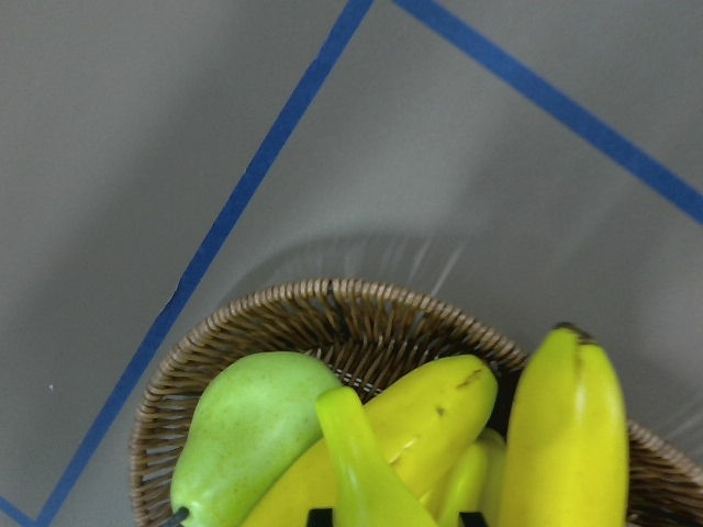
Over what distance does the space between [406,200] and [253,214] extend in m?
0.080

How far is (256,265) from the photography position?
10.58 inches

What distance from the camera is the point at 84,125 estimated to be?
26.9cm

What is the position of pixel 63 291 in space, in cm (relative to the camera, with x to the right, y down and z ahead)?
(-16.8, 1.7, 29.5)

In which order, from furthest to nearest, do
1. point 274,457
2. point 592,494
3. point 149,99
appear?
point 149,99
point 274,457
point 592,494

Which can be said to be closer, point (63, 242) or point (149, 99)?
point (149, 99)

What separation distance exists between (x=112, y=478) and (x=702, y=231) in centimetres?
35.6

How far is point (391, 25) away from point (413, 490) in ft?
0.643

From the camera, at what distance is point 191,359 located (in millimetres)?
243

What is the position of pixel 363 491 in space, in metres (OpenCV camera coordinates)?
(0.003, 0.058, 0.128)

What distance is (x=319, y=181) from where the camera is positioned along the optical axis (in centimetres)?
25.2

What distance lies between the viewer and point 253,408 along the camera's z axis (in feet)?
0.698

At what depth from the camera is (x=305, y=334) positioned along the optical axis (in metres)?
0.253

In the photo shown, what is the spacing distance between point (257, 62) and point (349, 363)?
15.7 centimetres

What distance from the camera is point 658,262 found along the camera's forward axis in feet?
0.759

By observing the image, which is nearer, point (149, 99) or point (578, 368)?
point (578, 368)

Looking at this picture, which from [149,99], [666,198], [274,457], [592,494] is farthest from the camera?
[149,99]

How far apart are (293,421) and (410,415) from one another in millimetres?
52

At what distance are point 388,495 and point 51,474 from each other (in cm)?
30.0

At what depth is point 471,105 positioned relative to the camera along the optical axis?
0.231 meters

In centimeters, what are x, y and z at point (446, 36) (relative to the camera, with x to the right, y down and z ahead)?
(4.2, -10.1, 22.6)

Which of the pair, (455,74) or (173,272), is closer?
(455,74)

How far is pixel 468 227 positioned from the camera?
244 mm
